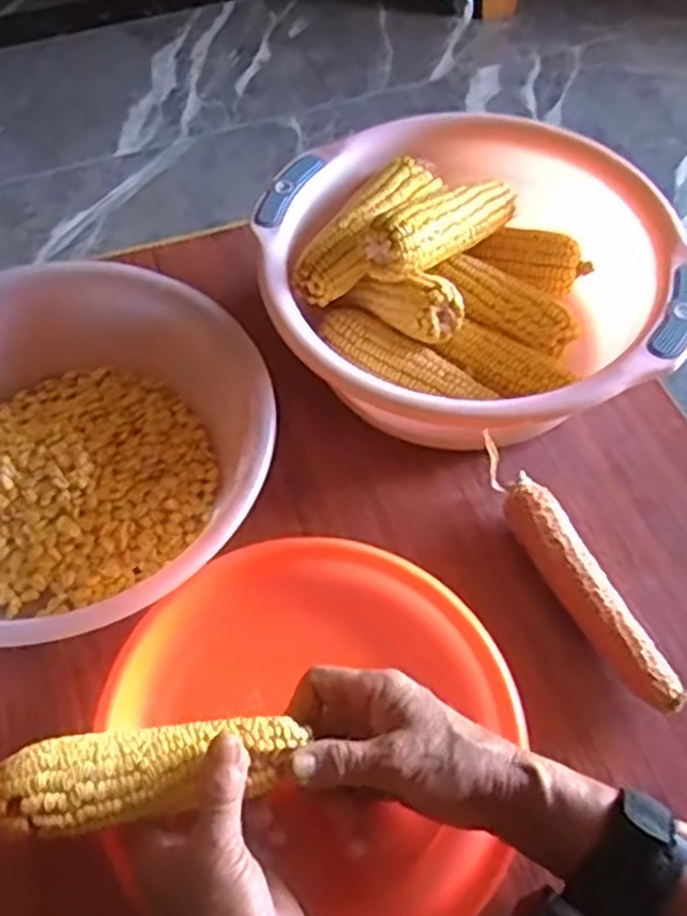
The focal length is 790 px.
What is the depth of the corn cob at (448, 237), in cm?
56.2
